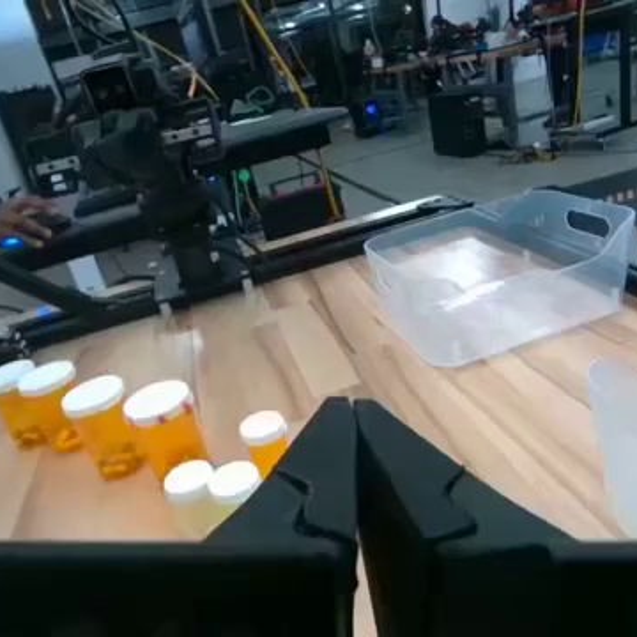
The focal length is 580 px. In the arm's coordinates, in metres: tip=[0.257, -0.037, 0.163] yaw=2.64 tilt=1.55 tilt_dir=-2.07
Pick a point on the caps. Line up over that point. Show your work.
Caps: at (161, 406)
Spot straight below the gripper: below the picture
Error right in the picture ≈ -0.129 m
Error up in the picture ≈ 0.231 m
Picture right, in the arm's axes = (cos(yaw), sin(yaw)) = (cos(2.64), sin(2.64)) = (-0.877, 0.481)
Picture up, in the arm's axes = (-sin(yaw), cos(yaw)) = (-0.481, -0.877)
Move = error right * picture right + error up * picture up = -0.129 * (-0.877, 0.481) + 0.231 * (-0.481, -0.877) = (0.002, -0.265) m
Target = tip + move = (0.257, -0.037) + (0.002, -0.265) = (0.259, -0.302) m
Distance to move = sqrt(0.002^2 + (-0.265)^2) = 0.265 m
Lined up already (within 0.02 m)? 0.265 >= 0.02, so no
